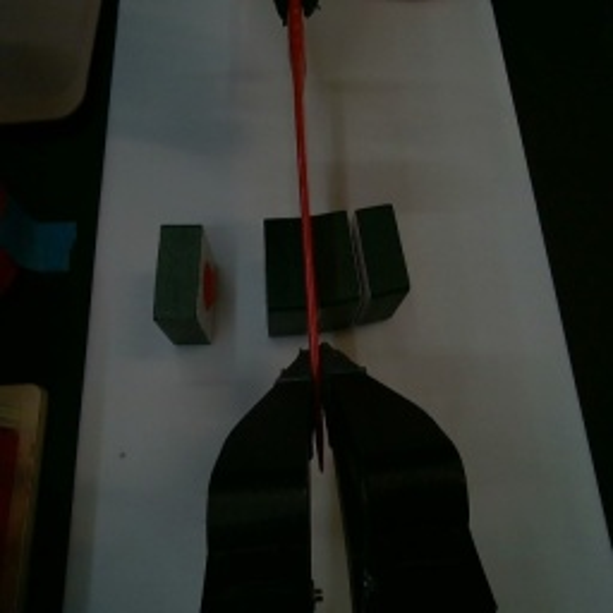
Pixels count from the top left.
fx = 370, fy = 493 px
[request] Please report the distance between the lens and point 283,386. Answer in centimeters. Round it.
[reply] 11
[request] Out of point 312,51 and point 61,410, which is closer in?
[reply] point 61,410
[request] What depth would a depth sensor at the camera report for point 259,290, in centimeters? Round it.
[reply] 21
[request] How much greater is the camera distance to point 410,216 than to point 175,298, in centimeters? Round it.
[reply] 7
